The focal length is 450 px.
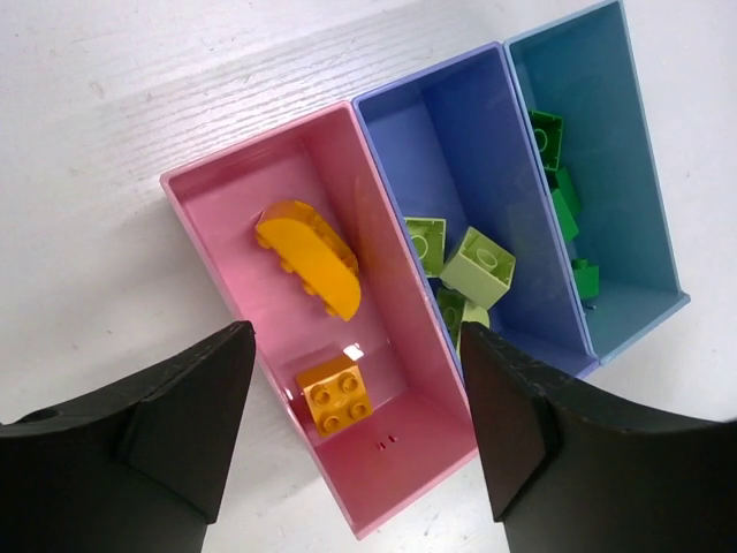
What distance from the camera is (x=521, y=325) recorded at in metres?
0.276

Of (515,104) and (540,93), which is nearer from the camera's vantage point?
(515,104)

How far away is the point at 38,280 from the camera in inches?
7.85

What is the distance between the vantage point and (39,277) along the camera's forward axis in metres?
0.199

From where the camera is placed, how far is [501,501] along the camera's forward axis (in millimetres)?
106

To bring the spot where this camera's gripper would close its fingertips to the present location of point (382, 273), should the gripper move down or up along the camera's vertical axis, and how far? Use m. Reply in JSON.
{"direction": "up", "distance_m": 0.021}

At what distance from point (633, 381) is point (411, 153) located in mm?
263

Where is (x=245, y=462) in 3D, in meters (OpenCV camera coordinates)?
(-0.069, 0.099, 0.246)

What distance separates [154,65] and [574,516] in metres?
0.233

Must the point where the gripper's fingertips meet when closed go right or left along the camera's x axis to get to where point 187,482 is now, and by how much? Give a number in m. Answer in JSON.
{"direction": "left", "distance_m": 0.035}

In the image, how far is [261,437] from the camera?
24.8 cm

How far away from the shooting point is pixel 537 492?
0.271 ft

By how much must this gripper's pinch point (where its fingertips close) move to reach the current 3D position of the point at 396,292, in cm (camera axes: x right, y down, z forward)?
(1.8, -1.2, 6.8)

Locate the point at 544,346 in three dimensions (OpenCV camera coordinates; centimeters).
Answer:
(9.9, 3.6, 25.9)

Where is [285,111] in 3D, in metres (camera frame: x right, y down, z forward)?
(-0.044, -0.088, 0.230)

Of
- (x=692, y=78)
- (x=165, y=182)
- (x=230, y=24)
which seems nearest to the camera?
(x=165, y=182)

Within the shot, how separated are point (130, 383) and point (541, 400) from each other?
82 mm

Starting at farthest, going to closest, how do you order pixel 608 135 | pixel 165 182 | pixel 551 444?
pixel 608 135
pixel 165 182
pixel 551 444

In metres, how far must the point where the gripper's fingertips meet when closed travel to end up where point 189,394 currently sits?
0.061

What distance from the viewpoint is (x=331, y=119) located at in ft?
0.575

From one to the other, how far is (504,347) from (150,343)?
0.178 meters

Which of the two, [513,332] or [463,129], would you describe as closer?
[463,129]

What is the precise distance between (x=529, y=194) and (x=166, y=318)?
7.36 inches

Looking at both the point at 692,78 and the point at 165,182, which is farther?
the point at 692,78

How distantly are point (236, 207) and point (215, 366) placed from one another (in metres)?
0.125

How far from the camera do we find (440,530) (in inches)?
11.97

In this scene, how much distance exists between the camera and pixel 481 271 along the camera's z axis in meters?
0.225
